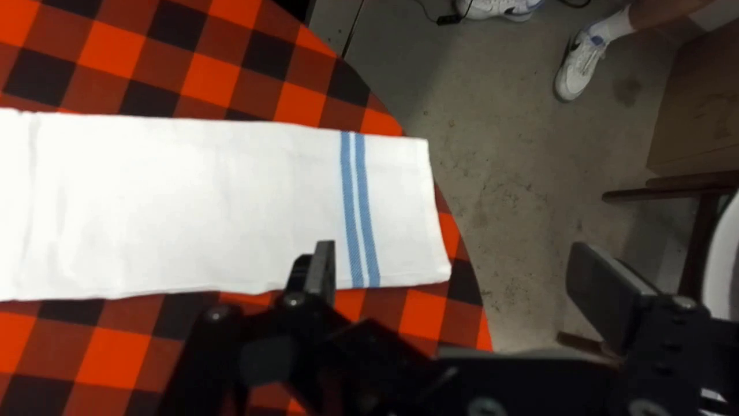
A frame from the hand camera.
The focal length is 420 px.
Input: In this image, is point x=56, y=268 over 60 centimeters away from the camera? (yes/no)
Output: No.
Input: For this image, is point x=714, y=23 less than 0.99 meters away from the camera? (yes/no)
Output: No.
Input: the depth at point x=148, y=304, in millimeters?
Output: 332
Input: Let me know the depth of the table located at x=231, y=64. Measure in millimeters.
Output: 377
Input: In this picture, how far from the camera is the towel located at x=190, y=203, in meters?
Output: 0.348
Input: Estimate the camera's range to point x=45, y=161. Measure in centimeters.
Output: 32.0
